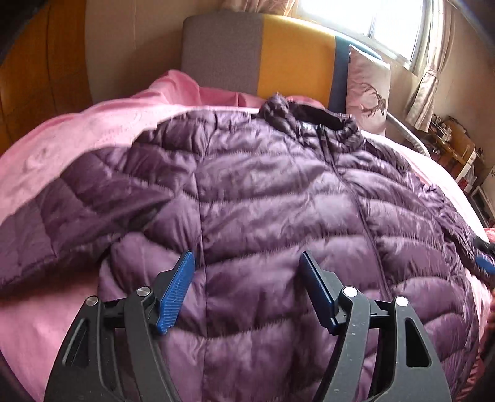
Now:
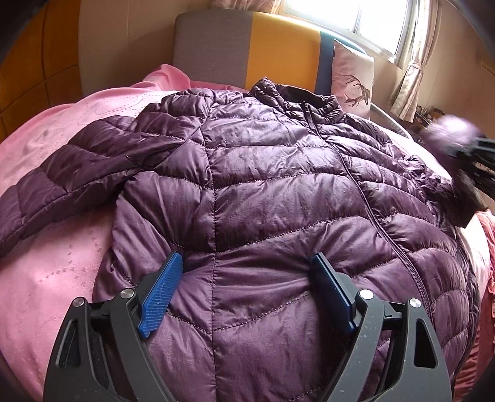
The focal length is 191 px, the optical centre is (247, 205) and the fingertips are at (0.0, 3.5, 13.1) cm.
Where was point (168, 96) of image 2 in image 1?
[163, 122]
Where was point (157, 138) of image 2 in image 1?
[144, 191]
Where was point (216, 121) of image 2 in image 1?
[214, 163]
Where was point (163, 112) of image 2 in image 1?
[156, 145]
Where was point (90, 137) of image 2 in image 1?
[77, 177]
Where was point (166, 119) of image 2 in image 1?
[156, 160]
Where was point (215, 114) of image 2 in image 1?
[215, 149]
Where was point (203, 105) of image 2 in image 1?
[200, 138]
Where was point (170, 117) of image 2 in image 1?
[161, 156]
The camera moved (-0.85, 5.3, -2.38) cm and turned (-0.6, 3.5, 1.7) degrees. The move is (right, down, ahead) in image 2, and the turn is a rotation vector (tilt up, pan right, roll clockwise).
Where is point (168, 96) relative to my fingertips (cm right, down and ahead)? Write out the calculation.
Same point in image 1: (163, 122)
Lens distortion: too large to triangulate
Estimated depth ~ 22.4 cm
Right of the camera ~ -11.3 cm
Down from the camera ~ -15.7 cm
Offset = (right, down, depth) - fingertips = (-11.3, -15.7, 22.4) - (0.0, 3.5, 13.1) = (-11.3, -19.2, 9.3) cm
Between the fingers? no
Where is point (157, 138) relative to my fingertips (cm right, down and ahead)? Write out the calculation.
Same point in image 1: (144, 191)
Lens distortion: too large to triangulate
Estimated depth ~ 15.7 cm
Right of the camera ~ -8.4 cm
Down from the camera ~ -6.3 cm
Offset = (right, down, depth) - fingertips = (-8.4, -6.3, 15.7) - (0.0, 3.5, 13.1) = (-8.4, -9.8, 2.6) cm
Between the fingers? no
